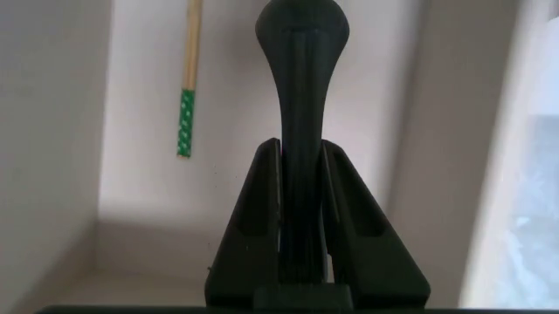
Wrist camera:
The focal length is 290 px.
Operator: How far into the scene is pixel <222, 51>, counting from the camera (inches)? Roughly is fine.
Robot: Pixel <222, 51> sits about 10 in away.
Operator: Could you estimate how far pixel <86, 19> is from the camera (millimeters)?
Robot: 238 mm or so.
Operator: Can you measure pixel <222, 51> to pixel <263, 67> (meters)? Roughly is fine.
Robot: ~0.04 m
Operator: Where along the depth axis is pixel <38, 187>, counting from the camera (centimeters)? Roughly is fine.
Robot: Depth: 22 cm.
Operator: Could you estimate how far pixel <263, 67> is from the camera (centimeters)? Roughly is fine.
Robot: The camera is 26 cm from pixel <263, 67>.
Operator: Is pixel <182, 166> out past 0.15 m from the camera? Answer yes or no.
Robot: yes
